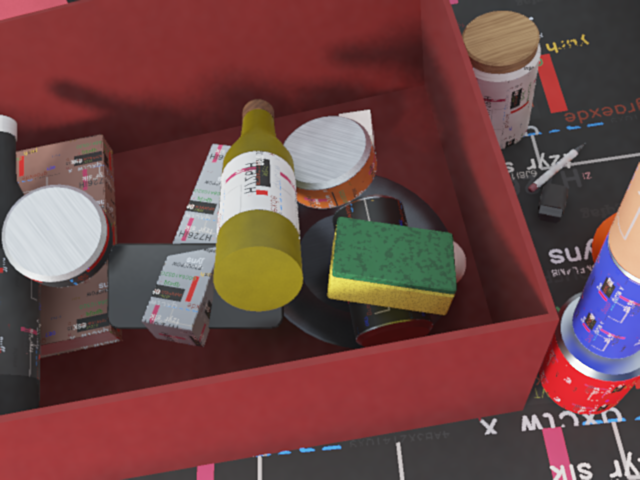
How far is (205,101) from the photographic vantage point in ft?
2.422

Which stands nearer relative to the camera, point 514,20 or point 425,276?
point 425,276

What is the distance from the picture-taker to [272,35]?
2.188 feet

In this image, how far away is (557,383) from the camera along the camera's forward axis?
52.5cm

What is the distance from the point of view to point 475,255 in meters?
0.628

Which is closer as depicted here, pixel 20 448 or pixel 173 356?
pixel 20 448

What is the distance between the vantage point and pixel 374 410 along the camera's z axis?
50.2cm

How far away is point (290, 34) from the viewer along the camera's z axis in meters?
0.669

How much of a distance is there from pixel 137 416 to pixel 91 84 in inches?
16.12

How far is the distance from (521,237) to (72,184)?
0.464m

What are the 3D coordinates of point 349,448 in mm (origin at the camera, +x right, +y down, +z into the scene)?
(27, 190, 577)

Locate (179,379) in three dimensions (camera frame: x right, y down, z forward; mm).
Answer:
(-141, 140, 635)

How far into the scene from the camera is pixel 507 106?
63.4 cm

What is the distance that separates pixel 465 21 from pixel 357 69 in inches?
7.15

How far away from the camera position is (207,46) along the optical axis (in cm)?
66.9

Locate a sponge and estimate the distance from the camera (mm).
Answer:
(392,266), 453 mm

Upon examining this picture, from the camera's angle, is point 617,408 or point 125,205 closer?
point 617,408

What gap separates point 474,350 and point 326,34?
0.407 metres
